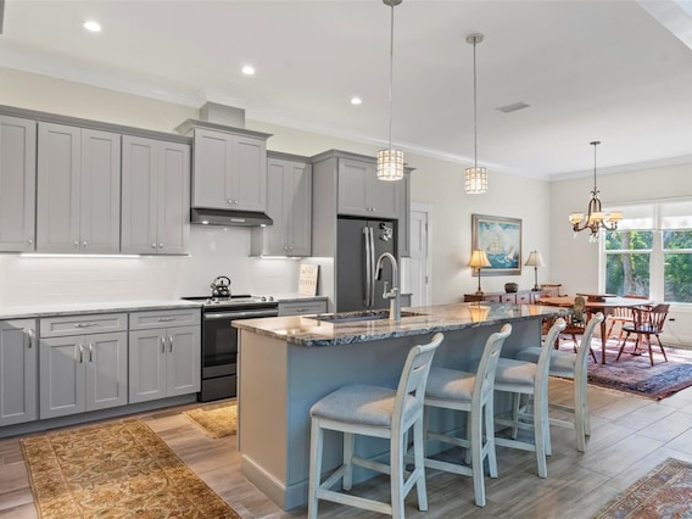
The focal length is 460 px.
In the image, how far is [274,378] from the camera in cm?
253

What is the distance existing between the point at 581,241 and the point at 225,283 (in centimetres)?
675

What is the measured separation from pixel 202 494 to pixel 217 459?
1.52ft

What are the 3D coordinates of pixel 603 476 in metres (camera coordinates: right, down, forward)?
(1.58, 1.33, 2.75)

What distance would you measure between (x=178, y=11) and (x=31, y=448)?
3.23 meters

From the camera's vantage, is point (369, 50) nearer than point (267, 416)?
No

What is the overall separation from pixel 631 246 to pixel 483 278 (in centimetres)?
268

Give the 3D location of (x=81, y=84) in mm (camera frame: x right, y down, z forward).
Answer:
(-2454, -1622, 4342)

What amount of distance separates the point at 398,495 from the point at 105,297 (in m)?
3.50

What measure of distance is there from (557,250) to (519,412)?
20.6 feet

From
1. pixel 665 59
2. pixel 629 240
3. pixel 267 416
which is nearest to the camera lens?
pixel 267 416

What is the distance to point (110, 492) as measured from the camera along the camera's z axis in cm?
265

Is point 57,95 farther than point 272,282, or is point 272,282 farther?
point 272,282

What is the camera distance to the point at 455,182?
24.4 feet

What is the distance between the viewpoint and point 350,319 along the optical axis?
10.1 ft

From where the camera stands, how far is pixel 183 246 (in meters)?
4.55

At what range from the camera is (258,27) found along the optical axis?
348cm

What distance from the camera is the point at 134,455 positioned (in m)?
3.16

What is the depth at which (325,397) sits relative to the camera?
2.38 metres

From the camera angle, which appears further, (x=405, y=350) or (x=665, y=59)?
(x=665, y=59)

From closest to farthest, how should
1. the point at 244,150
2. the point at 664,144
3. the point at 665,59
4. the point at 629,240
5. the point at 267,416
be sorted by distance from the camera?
the point at 267,416
the point at 665,59
the point at 244,150
the point at 664,144
the point at 629,240

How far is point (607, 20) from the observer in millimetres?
3224

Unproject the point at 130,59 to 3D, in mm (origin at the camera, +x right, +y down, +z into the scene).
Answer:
(-1870, -1747, 4062)
